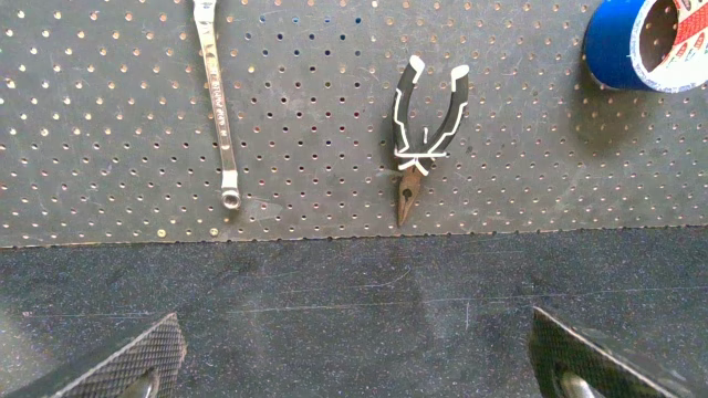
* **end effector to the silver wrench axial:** 21.9 centimeters.
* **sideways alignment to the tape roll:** 20.2 centimeters to the right.
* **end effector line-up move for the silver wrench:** 12.0 centimeters to the left, 7.2 centimeters up.
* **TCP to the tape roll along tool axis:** 24.8 centimeters.
